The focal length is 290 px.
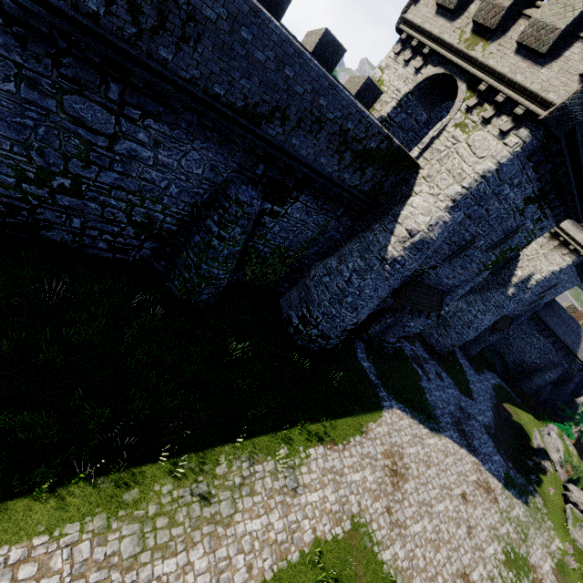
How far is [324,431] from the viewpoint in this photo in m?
13.6

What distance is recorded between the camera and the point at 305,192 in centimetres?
1273

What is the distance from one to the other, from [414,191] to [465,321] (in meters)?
20.0

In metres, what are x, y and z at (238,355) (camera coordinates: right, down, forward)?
(-2.20, 2.65, 12.03)

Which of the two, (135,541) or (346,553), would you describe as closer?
(135,541)

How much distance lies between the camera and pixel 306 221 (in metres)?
14.5

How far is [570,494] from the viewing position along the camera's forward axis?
2323 cm

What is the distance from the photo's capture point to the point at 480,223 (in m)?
13.9

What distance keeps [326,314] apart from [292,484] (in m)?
7.75

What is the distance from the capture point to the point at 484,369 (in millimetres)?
36062

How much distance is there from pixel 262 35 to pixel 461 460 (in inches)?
968

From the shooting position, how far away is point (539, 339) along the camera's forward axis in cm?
3816

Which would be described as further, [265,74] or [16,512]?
[265,74]

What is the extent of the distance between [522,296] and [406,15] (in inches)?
928

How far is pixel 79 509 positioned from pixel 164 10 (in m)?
12.1

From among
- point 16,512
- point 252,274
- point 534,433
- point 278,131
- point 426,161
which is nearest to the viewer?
point 16,512

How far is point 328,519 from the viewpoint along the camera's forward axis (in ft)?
36.1

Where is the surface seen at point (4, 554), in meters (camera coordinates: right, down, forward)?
(-6.09, 5.57, 6.18)

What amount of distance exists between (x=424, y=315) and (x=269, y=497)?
15403 millimetres

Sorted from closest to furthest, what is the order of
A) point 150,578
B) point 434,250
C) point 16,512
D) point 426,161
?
point 16,512
point 150,578
point 426,161
point 434,250

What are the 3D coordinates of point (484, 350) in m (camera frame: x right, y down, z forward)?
(26.83, 8.18, 40.59)

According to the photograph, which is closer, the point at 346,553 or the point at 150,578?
the point at 150,578

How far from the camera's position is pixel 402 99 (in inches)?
570
